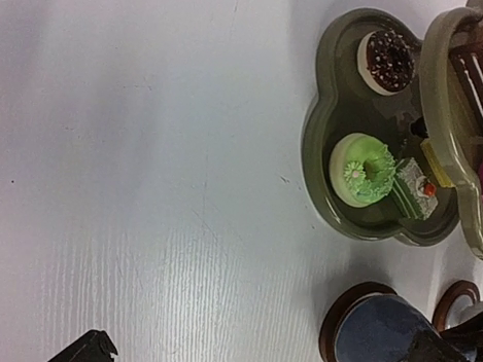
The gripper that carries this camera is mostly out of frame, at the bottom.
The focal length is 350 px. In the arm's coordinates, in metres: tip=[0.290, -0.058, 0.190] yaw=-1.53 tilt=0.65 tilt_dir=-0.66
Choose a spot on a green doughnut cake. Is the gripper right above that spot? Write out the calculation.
Green doughnut cake: at (361, 163)
Going straight down, the gripper lands at: (155, 250)
Error right in the picture ≈ 0.172 m
Error up in the picture ≈ 0.072 m
Picture right, in the arm's axes = (cos(yaw), sin(yaw)) = (cos(-1.53), sin(-1.53)) = (0.041, -0.999)
Picture up, in the arm's axes = (-sin(yaw), cos(yaw)) = (0.999, 0.041)
Move = error right * picture right + error up * picture up = 0.172 * (0.041, -0.999) + 0.072 * (0.999, 0.041) = (0.079, -0.169) m
New position = tip + move = (0.290, -0.058) + (0.079, -0.169) = (0.369, -0.227) m
Length of the move = sqrt(0.079^2 + (-0.169)^2) = 0.187 m
Lined up (within 0.02 m)? 0.187 >= 0.02, so no
